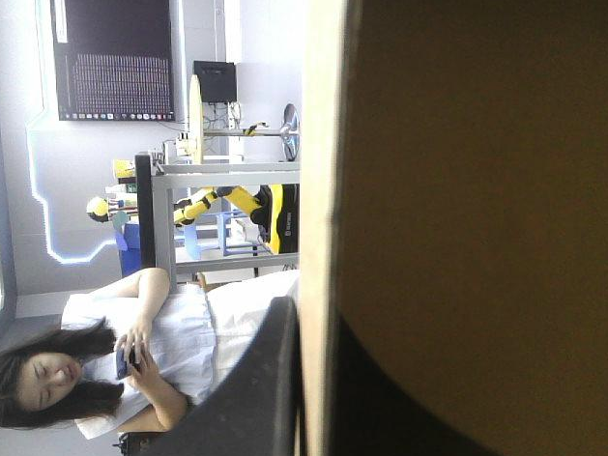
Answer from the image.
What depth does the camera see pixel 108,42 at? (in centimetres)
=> Maybe 526.6 cm.
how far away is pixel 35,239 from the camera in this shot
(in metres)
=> The depth is 5.506 m.
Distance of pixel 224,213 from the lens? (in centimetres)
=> It's 489.5 cm away.
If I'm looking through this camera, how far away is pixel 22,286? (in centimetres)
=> Somewhere near 560.0 cm.
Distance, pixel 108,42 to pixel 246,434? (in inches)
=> approx 236.7 in
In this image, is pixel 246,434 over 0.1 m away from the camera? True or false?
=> False.
